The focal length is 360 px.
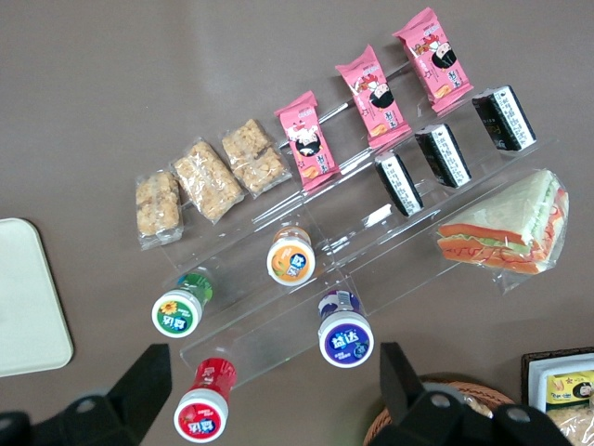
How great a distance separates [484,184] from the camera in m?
0.51

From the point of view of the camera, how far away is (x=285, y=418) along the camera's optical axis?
2.096ft

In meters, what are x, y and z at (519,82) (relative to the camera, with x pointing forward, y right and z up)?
(0.527, 0.325, 0.210)

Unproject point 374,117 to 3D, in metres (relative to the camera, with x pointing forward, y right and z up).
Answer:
(0.477, 0.098, 0.142)

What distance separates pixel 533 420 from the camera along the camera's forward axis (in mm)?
87

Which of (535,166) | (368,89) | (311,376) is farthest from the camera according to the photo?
(311,376)

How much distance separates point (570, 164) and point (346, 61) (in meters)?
0.38

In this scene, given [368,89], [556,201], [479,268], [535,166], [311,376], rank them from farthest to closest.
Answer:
[311,376], [479,268], [535,166], [368,89], [556,201]

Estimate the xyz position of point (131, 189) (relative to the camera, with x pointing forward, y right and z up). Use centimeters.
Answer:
(56.6, -27.0, 5.5)

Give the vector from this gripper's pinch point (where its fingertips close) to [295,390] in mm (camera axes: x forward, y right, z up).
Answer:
(474, 0, -242)

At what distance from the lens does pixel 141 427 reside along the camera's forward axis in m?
0.11

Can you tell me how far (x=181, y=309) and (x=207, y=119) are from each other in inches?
11.38

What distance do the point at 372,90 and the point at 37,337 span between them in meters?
0.68

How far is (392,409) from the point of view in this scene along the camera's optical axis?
119 millimetres

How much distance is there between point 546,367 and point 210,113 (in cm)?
68.5

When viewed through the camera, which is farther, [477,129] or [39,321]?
[39,321]

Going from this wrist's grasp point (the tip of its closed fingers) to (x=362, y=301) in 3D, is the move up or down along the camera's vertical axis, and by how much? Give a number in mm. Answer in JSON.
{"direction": "down", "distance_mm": 77}

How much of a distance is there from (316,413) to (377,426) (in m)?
0.11

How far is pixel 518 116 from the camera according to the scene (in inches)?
15.77

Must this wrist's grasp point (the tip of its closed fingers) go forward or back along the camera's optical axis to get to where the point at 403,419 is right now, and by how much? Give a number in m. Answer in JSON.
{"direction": "back", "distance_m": 0.067}

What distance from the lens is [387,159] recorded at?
1.352 feet

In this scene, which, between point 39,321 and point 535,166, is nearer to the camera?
point 535,166

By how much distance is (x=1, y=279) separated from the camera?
0.59 meters

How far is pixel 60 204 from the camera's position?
573mm

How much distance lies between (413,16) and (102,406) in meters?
0.58

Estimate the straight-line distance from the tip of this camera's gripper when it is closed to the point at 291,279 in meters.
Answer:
0.26

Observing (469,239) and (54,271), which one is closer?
(469,239)
